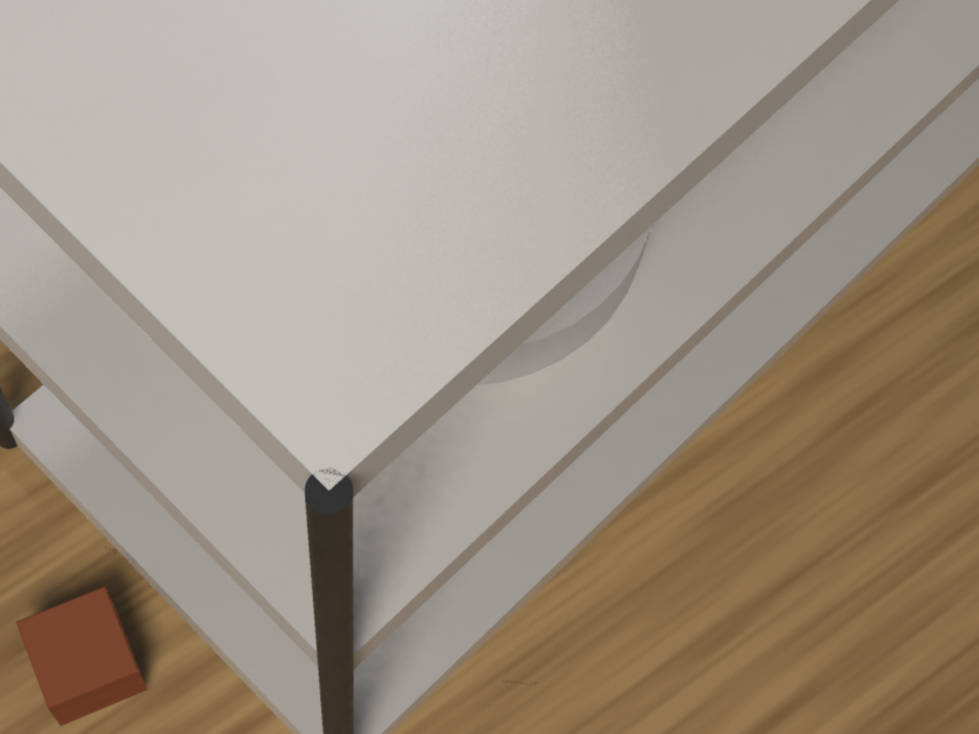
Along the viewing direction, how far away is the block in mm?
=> The camera sees the block at a depth of 626 mm.
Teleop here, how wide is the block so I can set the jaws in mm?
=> The width across the block works out to 30 mm.
